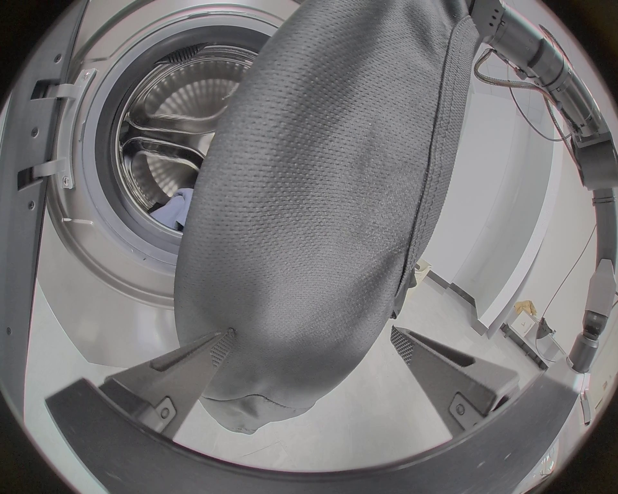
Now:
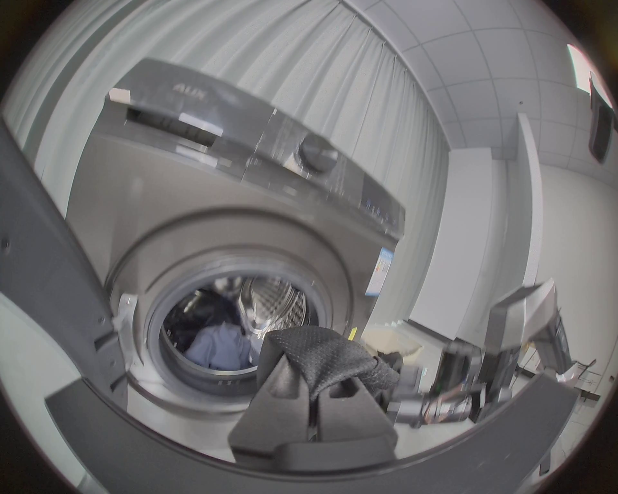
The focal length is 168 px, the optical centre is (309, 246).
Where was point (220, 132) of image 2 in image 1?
out of view
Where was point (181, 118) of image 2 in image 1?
out of view
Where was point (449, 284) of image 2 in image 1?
[454, 226]
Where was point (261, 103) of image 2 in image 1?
out of view
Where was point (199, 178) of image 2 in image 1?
out of view
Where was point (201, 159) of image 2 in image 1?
out of view
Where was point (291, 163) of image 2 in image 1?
out of view
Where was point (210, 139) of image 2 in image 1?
out of view
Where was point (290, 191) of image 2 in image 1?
out of view
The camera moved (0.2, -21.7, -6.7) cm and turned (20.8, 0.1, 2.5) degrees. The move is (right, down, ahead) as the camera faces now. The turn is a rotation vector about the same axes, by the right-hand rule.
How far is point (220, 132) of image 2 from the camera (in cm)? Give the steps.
Match in image 1: out of view, so can't triangulate
Depth by eye: about 15.0 cm
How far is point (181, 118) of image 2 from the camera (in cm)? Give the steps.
Match in image 1: out of view, so can't triangulate
Depth by eye: about 12.3 cm
